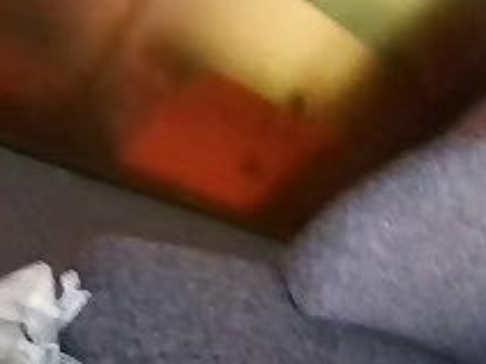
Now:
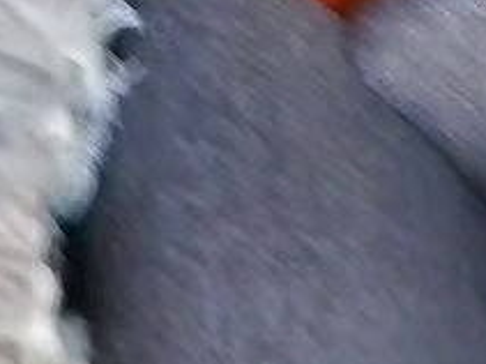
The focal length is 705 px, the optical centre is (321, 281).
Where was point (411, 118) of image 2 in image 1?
[367, 332]
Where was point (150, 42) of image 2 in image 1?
out of view
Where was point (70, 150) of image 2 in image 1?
out of view
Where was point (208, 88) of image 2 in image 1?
out of view
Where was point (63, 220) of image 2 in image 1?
out of view
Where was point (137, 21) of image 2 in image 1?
out of view
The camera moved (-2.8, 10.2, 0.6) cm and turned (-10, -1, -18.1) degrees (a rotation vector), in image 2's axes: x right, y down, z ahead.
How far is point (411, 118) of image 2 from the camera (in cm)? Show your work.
Same point in image 1: (367, 332)
Lens distortion: small
Corrected for the turn = (367, 332) rotated by (10, 1, 18.1) degrees = (380, 224)
Shift in y = 224 - 118 = 106 px
Pixels from centre = 224 - 281 = -57 px
Depth = (focal length · move down - pixels from centre · move ahead) / shift = (705 · 10.2 - (-57) · 0.6) / 106 = (7191 - (-34.2)) / 106 = 7225.2 / 106 = 68.2 cm
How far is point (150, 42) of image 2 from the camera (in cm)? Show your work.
Same point in image 1: out of view, so can't triangulate
Depth ≈ 47.4 cm
